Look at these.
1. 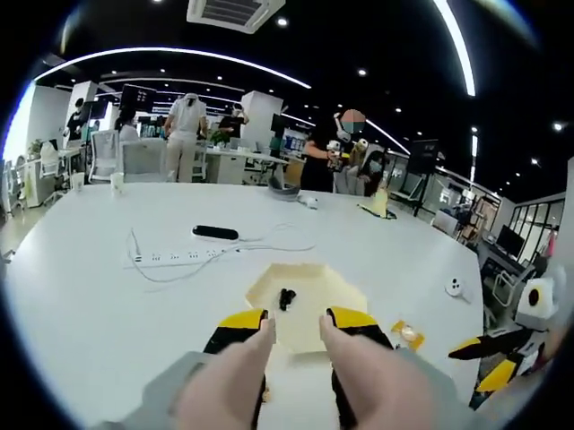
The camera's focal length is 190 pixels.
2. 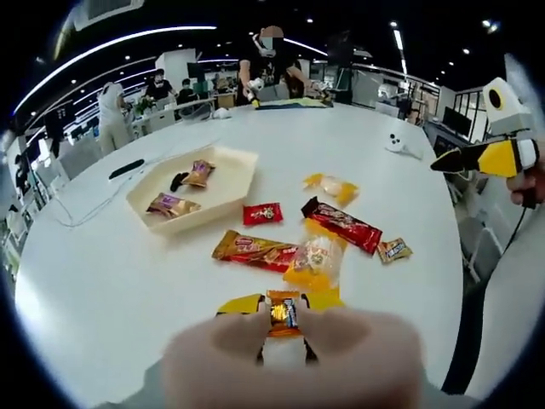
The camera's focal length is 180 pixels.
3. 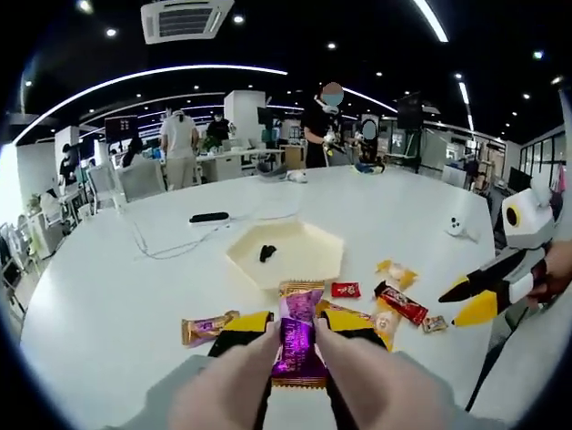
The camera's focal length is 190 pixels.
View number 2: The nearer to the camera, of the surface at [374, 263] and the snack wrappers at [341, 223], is the surface at [374, 263].
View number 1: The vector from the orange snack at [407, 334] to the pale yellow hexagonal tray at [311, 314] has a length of 0.19 m.
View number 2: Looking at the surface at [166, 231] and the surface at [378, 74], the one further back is the surface at [378, 74].
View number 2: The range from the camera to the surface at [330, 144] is 0.42 m.
